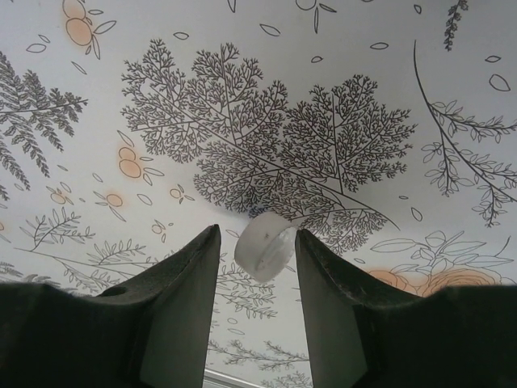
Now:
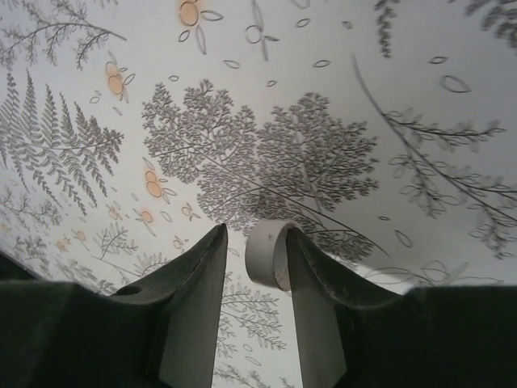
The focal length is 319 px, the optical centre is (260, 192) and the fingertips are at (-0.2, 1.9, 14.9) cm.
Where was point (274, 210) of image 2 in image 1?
[290, 191]
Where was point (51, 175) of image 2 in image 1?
out of view
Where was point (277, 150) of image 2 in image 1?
[307, 131]
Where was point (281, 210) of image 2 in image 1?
[299, 191]
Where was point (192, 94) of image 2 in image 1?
[206, 60]
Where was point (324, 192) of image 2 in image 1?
[350, 174]
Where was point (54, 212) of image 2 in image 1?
out of view
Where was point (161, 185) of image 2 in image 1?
[142, 164]
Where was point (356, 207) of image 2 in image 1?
[380, 188]
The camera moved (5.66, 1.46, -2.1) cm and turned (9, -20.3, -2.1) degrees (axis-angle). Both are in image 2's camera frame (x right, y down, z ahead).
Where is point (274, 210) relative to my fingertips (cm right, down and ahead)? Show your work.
Match in image 1: (290, 191)
Lens distortion: small
Corrected for the turn = (290, 191) rotated by (-9, 20.3, 2.1) degrees = (414, 248)
Shift in x = 414 − 274 = 140 px
Pixels from centre = 414 − 260 = 154 px
Depth = (focal length × move right − pixels from centre × move ahead) / shift = (319 × 5.66 − 154 × (-2.1)) / 140 = (1805.54 − (-323.4)) / 140 = 2128.94 / 140 = 15.2 cm
Right of the camera = (x − centre x) × depth / focal length = (274 − 260) × 15.2 / 319 = 0.7 cm
Down from the camera = (y − centre y) × depth / focal length = (210 − 192) × 15.2 / 319 = 0.9 cm
From the fingertips = (right, down, depth) − fingertips = (0.7, 0.9, 15.2) − (-0.2, 1.9, 14.9) = (0.9, -1.0, 0.3) cm
Between the fingers? maybe
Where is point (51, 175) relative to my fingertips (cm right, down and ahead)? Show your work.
Match in image 1: out of view, so can't triangulate
Estimated depth ≈ 23.6 cm
Right of the camera = (x − centre x) × depth / focal length = (51 − 260) × 23.6 / 319 = -15.5 cm
Down from the camera = (y − centre y) × depth / focal length = (175 − 192) × 23.6 / 319 = -1.3 cm
From the fingertips = (right, down, depth) − fingertips = (-15.5, -1.3, 23.6) − (-0.2, 1.9, 14.9) = (-15.3, -3.2, 8.7) cm
Between the fingers? no
